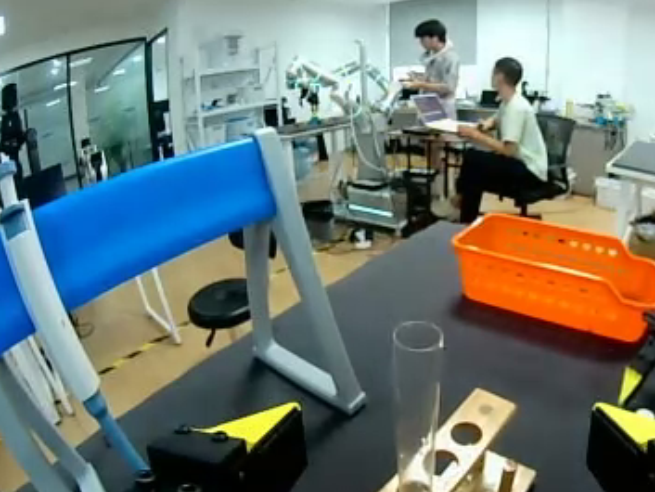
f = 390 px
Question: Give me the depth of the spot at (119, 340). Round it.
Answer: Approximately 2.0 m.

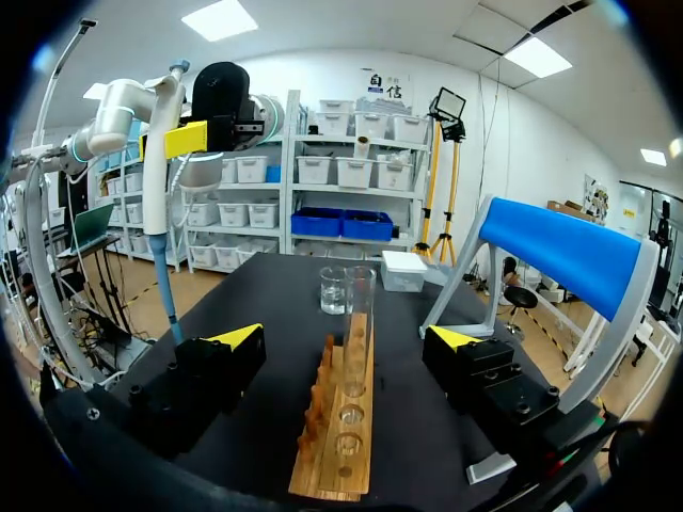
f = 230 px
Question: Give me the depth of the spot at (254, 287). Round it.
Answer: Approximately 0.5 m.

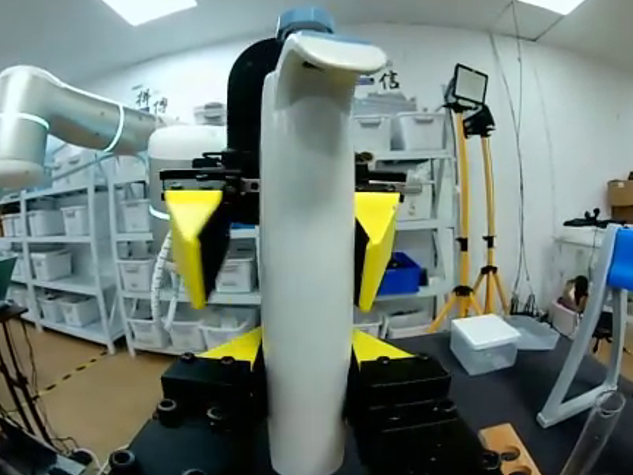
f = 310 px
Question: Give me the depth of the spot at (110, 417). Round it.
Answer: Approximately 1.2 m.

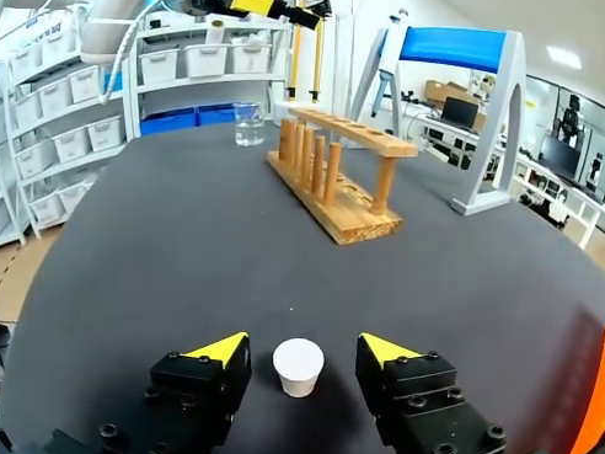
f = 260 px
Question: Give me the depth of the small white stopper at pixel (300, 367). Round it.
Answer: Approximately 0.1 m.

